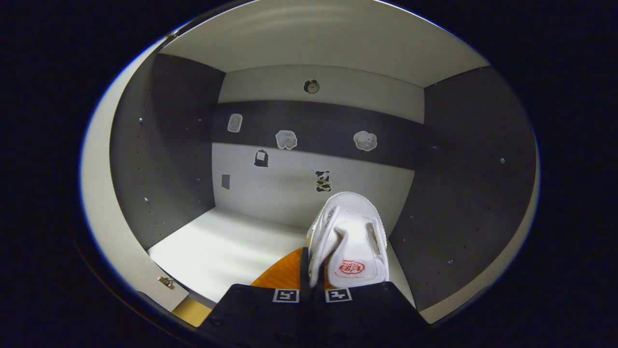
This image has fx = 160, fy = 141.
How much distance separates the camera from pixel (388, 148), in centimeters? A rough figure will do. Its depth is about 28 cm.
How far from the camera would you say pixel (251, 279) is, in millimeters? Around 184 mm.
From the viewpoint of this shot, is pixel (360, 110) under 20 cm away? no
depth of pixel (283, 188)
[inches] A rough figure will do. 13 in, roughly.
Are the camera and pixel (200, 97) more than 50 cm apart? no
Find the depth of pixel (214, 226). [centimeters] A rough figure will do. About 30 cm from the camera.
